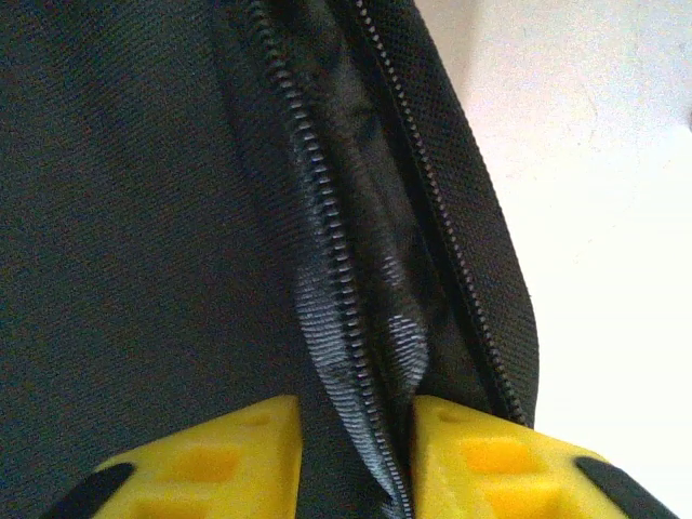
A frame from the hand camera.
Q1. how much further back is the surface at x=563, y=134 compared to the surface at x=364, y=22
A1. approx. 2.7 inches

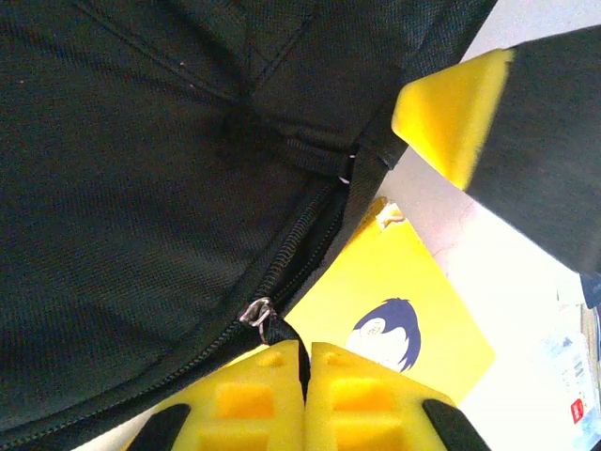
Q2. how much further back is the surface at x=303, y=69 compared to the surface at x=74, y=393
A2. approx. 1.2 inches

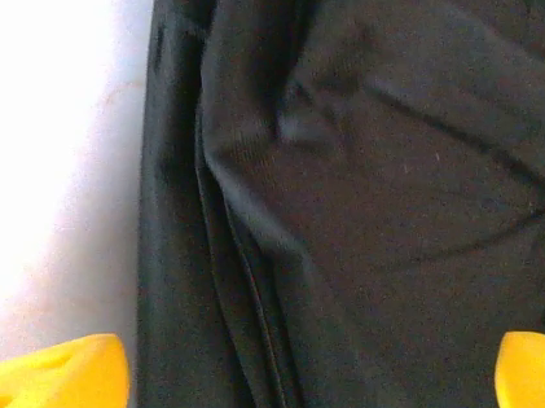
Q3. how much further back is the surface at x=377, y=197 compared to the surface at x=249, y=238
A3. approx. 2.0 inches

